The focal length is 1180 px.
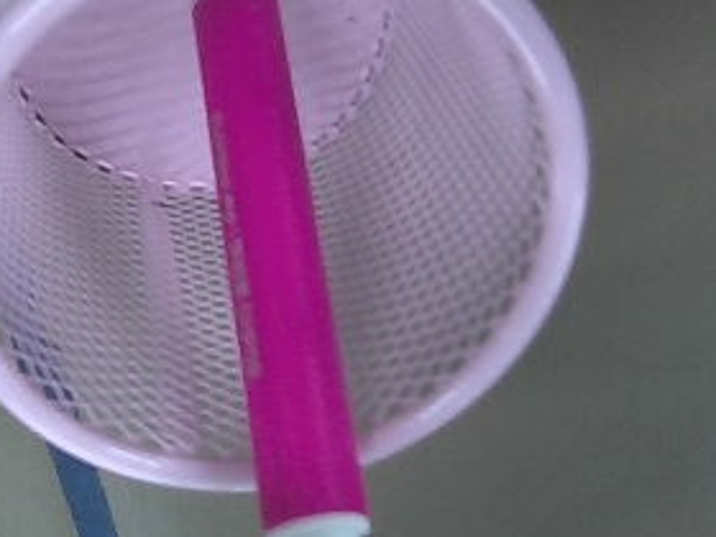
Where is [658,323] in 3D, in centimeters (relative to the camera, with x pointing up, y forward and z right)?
(-1.4, 31.0, 7.7)

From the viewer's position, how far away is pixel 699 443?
334mm

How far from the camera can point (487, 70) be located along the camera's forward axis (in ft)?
0.593

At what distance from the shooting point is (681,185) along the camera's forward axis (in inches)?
11.39

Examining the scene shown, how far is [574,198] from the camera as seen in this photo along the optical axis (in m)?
0.167

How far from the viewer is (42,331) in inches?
7.08

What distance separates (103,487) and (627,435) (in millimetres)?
142

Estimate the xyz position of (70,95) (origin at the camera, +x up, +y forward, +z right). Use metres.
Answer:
(0.035, 0.239, -0.059)

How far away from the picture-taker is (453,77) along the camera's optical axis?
20.4 centimetres

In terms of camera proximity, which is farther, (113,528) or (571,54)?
(113,528)

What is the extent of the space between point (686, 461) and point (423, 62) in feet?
0.549

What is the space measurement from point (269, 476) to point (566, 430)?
0.581 ft

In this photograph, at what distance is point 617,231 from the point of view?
0.292 metres

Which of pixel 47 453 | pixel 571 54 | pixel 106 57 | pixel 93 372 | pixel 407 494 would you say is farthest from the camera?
pixel 407 494

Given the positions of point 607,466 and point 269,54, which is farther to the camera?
point 607,466

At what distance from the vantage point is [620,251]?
11.63 inches

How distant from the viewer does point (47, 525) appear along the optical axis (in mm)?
301

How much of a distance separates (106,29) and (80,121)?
0.068ft

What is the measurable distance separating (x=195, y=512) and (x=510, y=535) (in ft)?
0.300

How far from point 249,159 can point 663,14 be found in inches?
4.93

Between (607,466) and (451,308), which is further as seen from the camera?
(607,466)

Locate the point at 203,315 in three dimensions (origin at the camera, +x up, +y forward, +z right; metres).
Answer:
(-0.009, 0.215, -0.028)

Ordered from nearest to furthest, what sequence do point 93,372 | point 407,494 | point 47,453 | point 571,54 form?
point 93,372 < point 571,54 < point 47,453 < point 407,494
